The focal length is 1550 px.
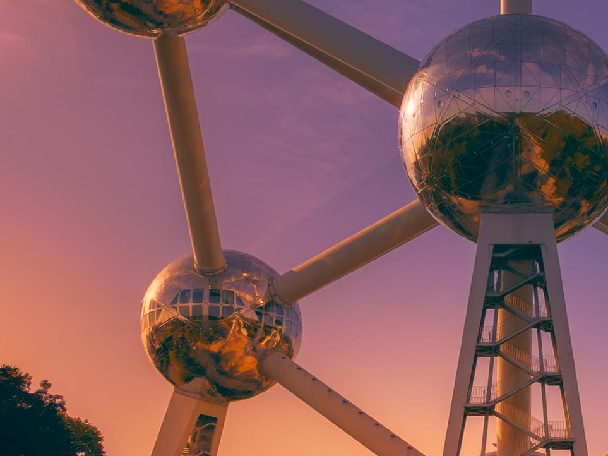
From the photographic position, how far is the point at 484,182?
31509 mm

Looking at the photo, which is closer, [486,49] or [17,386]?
[486,49]

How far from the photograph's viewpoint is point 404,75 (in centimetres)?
3259

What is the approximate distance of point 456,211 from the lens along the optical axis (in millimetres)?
33136

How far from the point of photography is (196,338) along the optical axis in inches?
1809

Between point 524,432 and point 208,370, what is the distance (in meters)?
13.0

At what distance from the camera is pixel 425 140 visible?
30956 millimetres

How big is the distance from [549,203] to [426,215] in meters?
8.63

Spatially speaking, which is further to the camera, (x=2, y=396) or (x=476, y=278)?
(x=2, y=396)

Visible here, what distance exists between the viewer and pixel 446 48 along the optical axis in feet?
102

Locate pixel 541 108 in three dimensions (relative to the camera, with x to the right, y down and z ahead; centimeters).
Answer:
(461, -233, 2989)

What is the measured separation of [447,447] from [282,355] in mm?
11588

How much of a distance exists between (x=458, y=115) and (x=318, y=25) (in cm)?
432

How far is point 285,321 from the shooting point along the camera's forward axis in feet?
152

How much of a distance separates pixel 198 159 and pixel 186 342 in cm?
962

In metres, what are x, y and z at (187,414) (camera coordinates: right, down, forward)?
(-3.55, 5.77, 49.29)

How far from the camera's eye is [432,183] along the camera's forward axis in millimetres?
31973

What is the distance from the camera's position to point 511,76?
29904 mm

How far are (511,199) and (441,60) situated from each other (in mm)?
3415

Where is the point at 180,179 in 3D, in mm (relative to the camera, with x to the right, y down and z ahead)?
(-3029, -1227, 39251)

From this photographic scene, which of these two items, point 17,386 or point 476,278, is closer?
point 476,278
